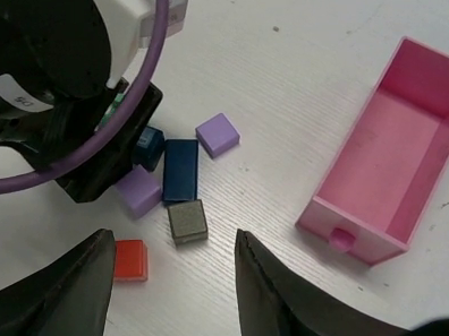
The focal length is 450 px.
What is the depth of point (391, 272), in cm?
37.1
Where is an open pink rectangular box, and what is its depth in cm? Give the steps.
Position in the image: (397, 158)
Edges: (344, 251), (446, 55)
Apparent size = √((446 − 344)² + (251 − 55)²) = 221 px
True size ≈ 18.0 cm
Depth = focal length × true size / apparent size = 450 × 18.0 / 221 = 36.7 cm
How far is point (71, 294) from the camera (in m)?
0.097
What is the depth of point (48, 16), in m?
0.177
